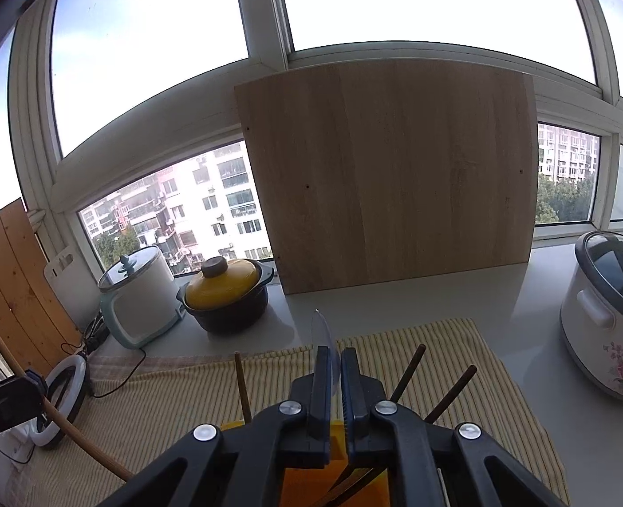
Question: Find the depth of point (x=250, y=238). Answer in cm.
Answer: 62.5cm, roughly.

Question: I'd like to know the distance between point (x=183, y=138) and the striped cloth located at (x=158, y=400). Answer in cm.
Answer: ~46.8cm

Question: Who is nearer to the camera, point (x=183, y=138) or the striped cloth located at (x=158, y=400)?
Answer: The striped cloth located at (x=158, y=400) is closest.

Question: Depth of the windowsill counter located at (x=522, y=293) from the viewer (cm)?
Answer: It's about 40.1cm away.

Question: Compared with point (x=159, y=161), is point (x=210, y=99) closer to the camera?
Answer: Yes.

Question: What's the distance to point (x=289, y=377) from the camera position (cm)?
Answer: About 35.9cm from the camera.

